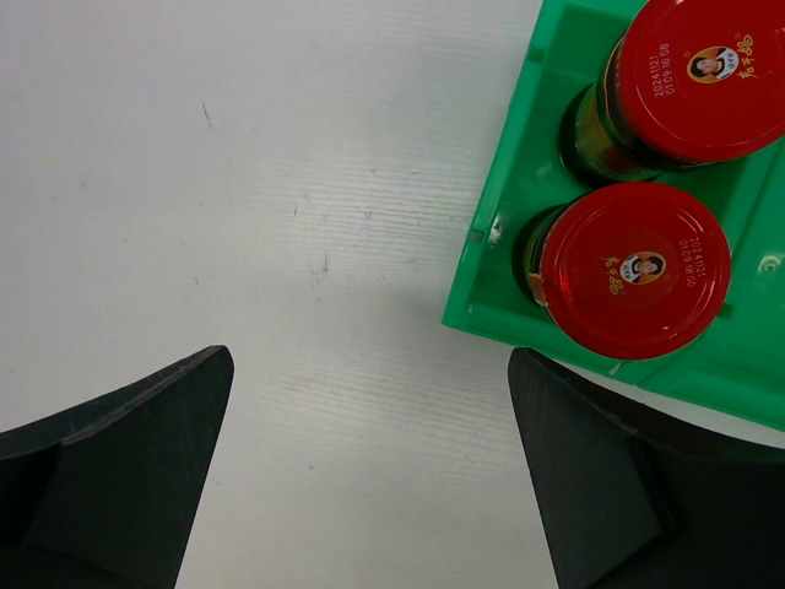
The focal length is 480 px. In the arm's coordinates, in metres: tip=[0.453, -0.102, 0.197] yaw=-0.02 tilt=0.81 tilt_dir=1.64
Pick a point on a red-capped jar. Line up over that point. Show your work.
Red-capped jar: pixel (626, 264)
Spot straight below the gripper: (405, 306)
Error right in the image ≈ 0.089 m
Error up in the image ≈ 0.029 m
Image right, in the arm's axes = (cos(yaw), sin(yaw)) = (cos(-0.02), sin(-0.02)) = (1.000, -0.020)
Image up, in the arm's axes = (-sin(yaw), cos(yaw)) = (0.020, 1.000)
Move = error right * image right + error up * image up = 0.089 * (1.000, -0.020) + 0.029 * (0.020, 1.000) = (0.090, 0.027) m
Goal = tip + move = (0.453, -0.102) + (0.090, 0.027) = (0.543, -0.075) m
Length of the move = sqrt(0.090^2 + 0.027^2) = 0.094 m
Lined up to begin with (within 0.02 m)? 0.094 >= 0.02, so no
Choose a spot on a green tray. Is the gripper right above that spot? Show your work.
Green tray: pixel (748, 196)
Spot straight below the gripper: (405, 306)
Error right in the image ≈ 0.163 m
Error up in the image ≈ 0.060 m
Image right, in the arm's axes = (cos(yaw), sin(yaw)) = (cos(-0.02), sin(-0.02)) = (1.000, -0.020)
Image up, in the arm's axes = (-sin(yaw), cos(yaw)) = (0.020, 1.000)
Move = error right * image right + error up * image up = 0.163 * (1.000, -0.020) + 0.060 * (0.020, 1.000) = (0.164, 0.057) m
Goal = tip + move = (0.453, -0.102) + (0.164, 0.057) = (0.617, -0.045) m
Length of the move = sqrt(0.164^2 + 0.057^2) = 0.174 m
Lined up (within 0.02 m)? 0.174 >= 0.02, so no
